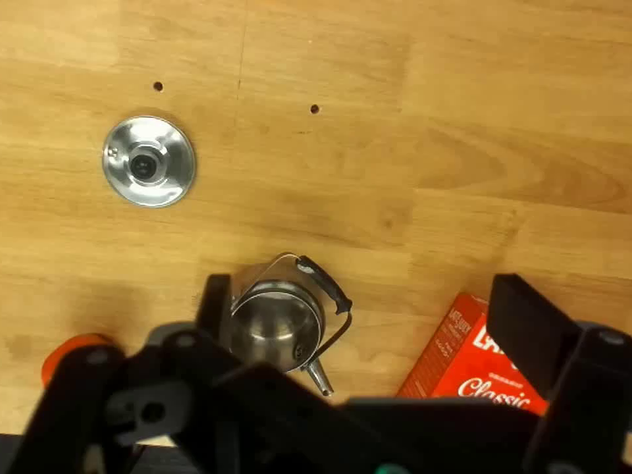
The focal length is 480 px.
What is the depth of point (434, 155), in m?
0.52
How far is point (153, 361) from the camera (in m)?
0.11
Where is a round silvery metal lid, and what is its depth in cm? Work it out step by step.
Location: (148, 158)
Edge pixels: (102, 161), (195, 161)
Span in pixels = 195 - 102 = 93 px
Actual span ~ 9.5 cm
Depth = focal length * actual span / span in pixels = 480 * 9.5 / 93 = 49.0 cm
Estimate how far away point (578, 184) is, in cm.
53.4
